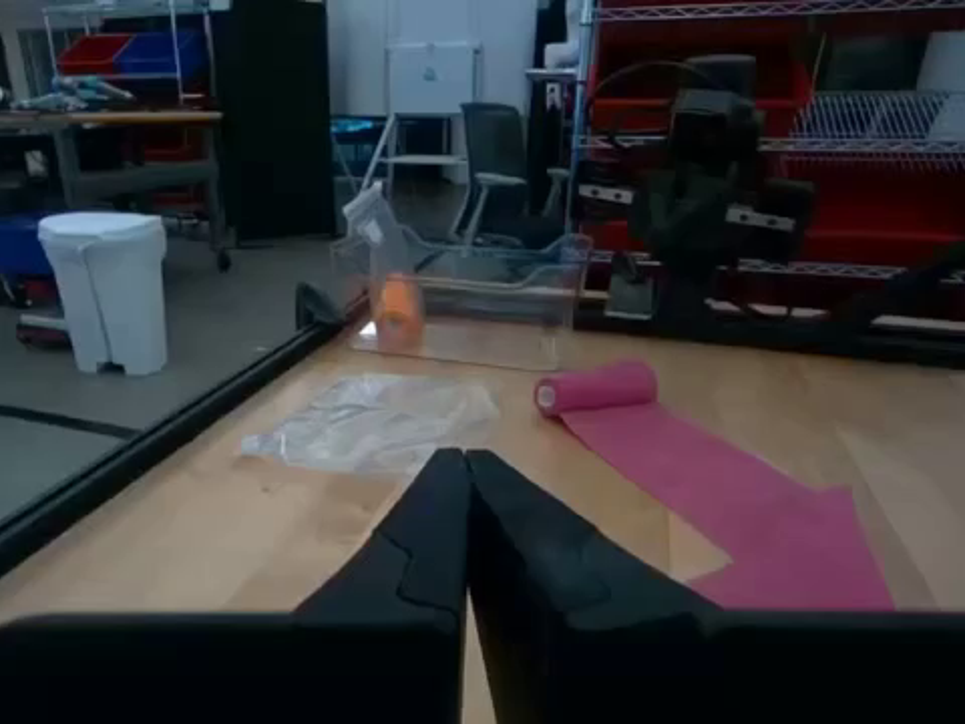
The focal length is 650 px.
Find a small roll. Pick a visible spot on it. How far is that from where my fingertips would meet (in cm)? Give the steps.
Where the fingertips would meet: at (466, 481), depth ≈ 11.0 cm
Small roll: at (618, 385), depth ≈ 53.3 cm
Ahead = object depth − fingertip depth = 53.3 − 11.0 = 42.3 cm
Right of the fingertips ≈ 16.3 cm
Down from the fingertips ≈ -0.5 cm
Total distance = √(ahead² + right² + down²) = √(42.3² + 16.3² + (-0.5)²) = 45.3 cm
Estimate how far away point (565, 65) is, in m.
2.228
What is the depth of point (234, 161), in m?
4.384
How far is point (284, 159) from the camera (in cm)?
453.9
